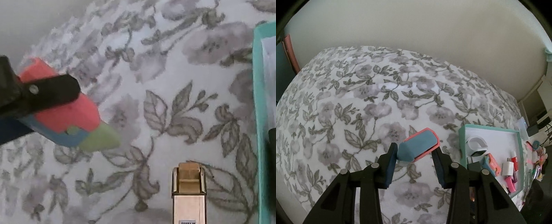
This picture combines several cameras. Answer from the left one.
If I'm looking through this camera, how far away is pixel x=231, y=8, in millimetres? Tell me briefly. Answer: Pixel x=231, y=8 sits 262 mm from the camera.
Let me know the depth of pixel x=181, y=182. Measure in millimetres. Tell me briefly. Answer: From the lens, pixel x=181, y=182 is about 119 mm away.
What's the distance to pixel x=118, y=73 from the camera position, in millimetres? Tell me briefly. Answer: The distance between the lens and pixel x=118, y=73 is 331 mm.
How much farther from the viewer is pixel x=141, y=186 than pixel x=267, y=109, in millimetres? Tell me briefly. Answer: Pixel x=141, y=186 sits deeper in the scene than pixel x=267, y=109, by 53 mm.
